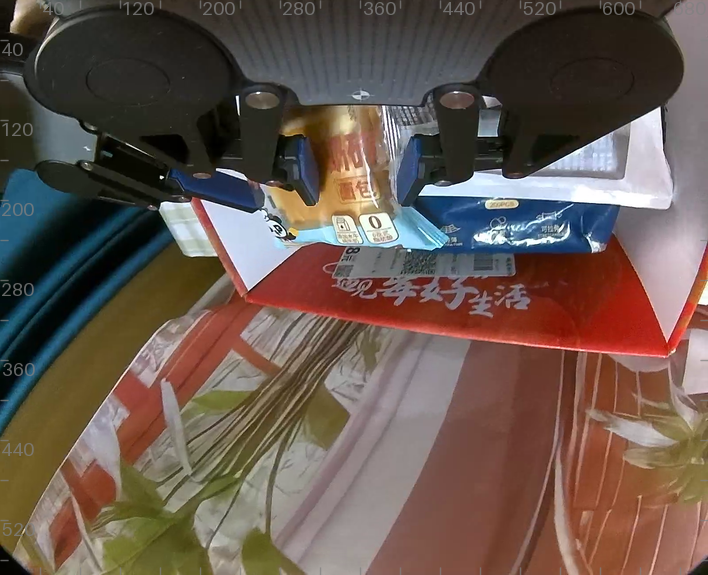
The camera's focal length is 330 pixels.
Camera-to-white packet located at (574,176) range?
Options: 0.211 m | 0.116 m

0.116 m

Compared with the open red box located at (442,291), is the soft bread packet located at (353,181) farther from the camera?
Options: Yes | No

No

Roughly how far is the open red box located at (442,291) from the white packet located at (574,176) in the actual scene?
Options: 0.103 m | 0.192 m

0.103 m

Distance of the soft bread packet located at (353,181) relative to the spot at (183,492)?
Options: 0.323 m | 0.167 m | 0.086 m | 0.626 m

0.323 m

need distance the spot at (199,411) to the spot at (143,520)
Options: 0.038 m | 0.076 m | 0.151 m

0.151 m

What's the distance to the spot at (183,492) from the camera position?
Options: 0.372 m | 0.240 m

0.240 m

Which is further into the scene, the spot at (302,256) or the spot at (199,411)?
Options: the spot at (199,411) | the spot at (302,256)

the spot at (199,411)

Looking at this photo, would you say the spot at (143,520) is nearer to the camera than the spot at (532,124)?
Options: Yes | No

No

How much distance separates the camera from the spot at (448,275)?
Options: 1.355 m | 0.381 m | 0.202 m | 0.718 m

0.202 m

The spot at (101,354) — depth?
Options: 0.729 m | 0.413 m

0.413 m

